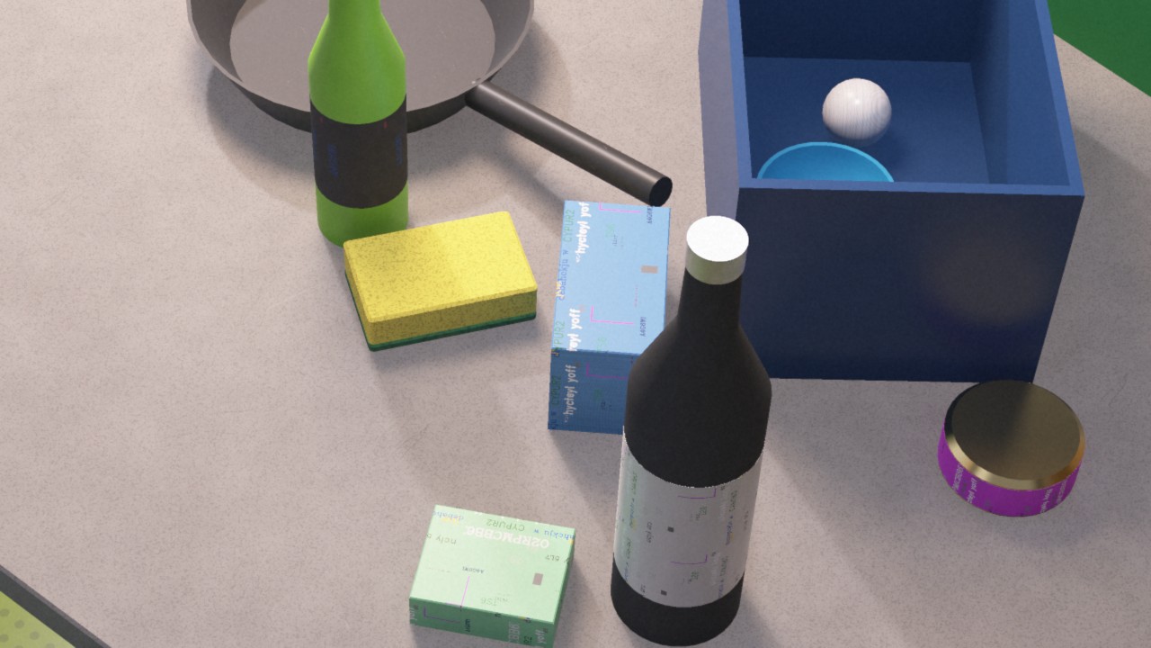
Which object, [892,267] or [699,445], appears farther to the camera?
[892,267]

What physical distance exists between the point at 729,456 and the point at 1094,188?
496mm

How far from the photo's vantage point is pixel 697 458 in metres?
1.262

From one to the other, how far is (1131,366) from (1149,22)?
0.887ft

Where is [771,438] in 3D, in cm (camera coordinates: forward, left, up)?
(149.7, -12.0, -7.0)

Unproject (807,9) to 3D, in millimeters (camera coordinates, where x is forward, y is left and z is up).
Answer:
(1685, -160, 217)

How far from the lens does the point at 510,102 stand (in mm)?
1611

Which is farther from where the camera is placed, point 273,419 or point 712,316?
point 273,419

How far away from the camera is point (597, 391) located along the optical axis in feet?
4.800

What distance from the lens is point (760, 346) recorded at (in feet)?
4.937

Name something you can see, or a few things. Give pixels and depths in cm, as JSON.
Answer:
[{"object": "box", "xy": [492, 577], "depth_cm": 138.7}, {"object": "can", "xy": [1011, 447], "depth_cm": 145.4}]

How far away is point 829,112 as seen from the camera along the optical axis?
5.377 ft

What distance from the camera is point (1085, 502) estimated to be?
4.833ft

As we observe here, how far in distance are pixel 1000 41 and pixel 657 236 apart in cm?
29.3

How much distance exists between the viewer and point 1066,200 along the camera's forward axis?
1.408 meters

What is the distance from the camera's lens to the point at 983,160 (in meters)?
1.659

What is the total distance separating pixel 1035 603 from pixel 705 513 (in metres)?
0.243

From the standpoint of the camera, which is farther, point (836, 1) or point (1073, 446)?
point (836, 1)
